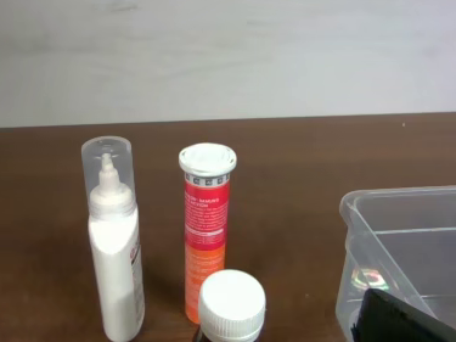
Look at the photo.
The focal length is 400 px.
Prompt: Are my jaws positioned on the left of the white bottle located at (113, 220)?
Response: no

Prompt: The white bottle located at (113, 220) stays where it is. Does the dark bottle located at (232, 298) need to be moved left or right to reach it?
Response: left

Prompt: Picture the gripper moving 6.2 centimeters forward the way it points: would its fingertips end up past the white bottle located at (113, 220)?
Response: no

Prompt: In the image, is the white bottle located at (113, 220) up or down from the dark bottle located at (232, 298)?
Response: up

